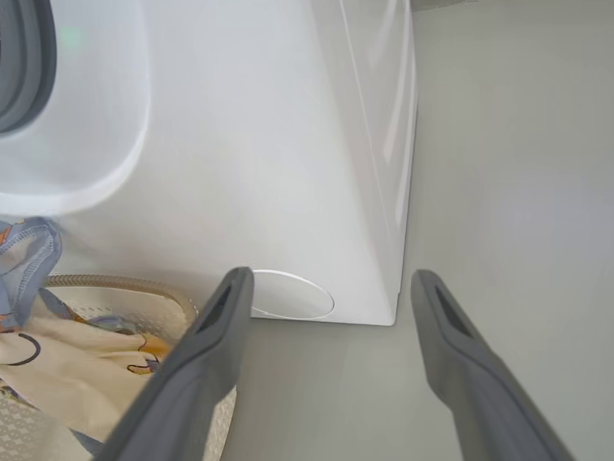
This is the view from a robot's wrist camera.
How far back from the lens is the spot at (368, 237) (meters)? 0.299 m
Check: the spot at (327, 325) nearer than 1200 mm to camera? yes
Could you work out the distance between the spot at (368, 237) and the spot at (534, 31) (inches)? 23.8 in
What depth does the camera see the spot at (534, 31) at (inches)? 25.7 in
